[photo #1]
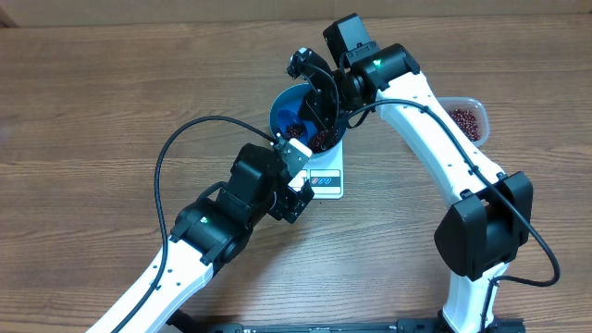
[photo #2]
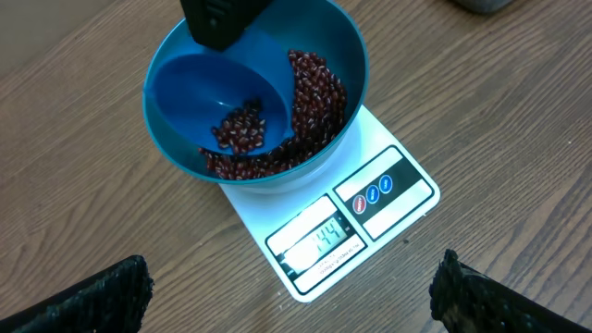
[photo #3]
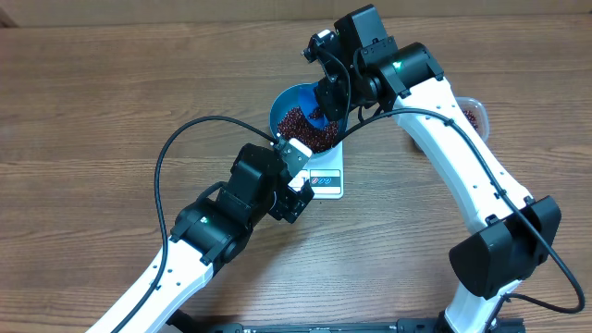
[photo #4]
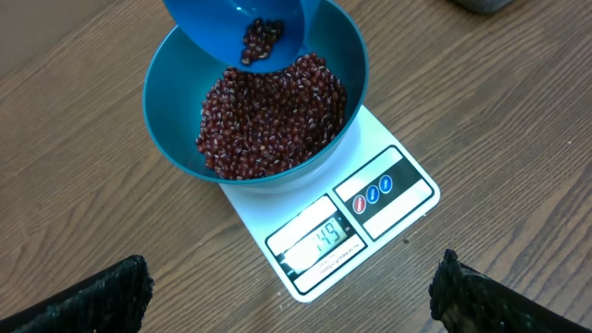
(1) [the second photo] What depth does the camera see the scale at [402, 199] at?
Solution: 25.3 cm
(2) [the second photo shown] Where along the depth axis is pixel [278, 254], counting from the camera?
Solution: 25.2 cm
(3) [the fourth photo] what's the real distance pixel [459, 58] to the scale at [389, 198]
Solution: 17.3 cm
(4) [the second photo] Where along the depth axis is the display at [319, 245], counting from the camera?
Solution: 25.1 cm
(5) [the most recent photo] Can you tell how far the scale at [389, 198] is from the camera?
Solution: 25.5 cm
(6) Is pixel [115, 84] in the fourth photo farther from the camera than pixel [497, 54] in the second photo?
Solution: yes
